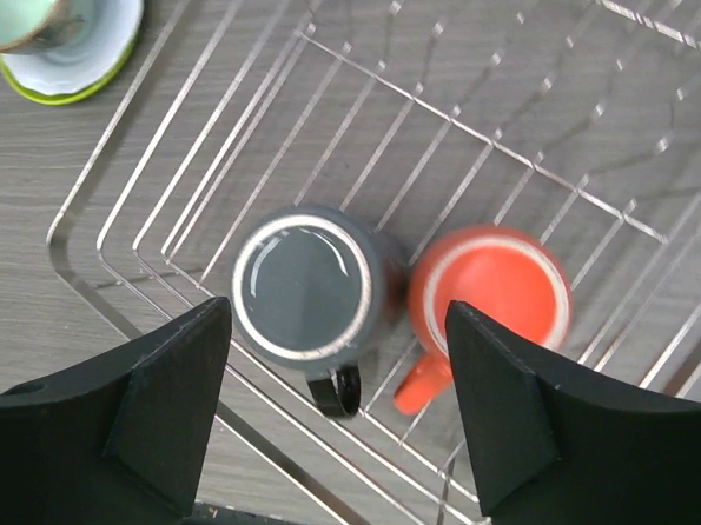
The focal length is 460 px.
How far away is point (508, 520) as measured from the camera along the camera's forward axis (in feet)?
0.315

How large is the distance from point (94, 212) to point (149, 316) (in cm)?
10.4

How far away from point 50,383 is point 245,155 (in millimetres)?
299

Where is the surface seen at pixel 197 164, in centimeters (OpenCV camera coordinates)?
(-12.3, -7.9, 36.7)

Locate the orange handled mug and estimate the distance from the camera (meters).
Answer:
(494,291), 0.189 meters

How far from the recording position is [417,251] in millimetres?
323

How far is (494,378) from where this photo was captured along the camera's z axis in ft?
0.344

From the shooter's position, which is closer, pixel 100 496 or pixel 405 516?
pixel 100 496

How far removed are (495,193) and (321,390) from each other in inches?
6.99

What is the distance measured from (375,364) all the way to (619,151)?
0.706ft

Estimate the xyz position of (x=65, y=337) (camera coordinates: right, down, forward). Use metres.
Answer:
(-0.243, 0.064, 0.387)

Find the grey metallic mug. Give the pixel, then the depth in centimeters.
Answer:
[305, 297], 22.5 centimeters

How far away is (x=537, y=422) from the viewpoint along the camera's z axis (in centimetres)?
8.1

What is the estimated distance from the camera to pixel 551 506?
0.077 m

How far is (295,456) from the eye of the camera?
0.336m

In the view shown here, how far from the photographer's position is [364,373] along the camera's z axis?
1.074ft

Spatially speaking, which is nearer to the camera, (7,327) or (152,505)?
(152,505)

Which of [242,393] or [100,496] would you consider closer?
[100,496]

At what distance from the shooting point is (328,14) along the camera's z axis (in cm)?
34.9
